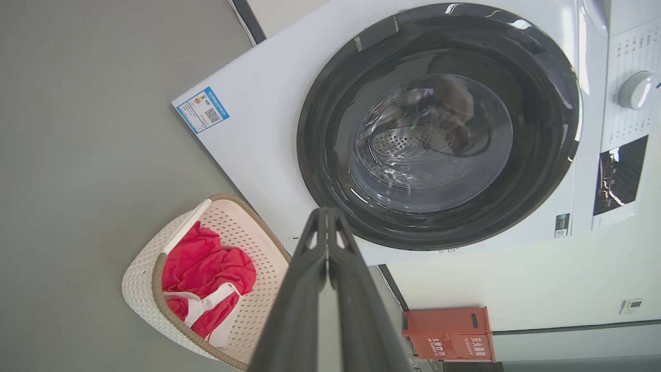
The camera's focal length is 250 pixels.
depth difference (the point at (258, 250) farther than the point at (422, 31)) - 21.5 cm
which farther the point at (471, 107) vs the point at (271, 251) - the point at (271, 251)
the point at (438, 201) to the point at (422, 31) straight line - 36.2 cm
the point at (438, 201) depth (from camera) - 57.8 cm
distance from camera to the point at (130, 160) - 48.7 cm
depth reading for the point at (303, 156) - 52.9 cm
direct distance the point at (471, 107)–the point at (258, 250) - 53.4 cm
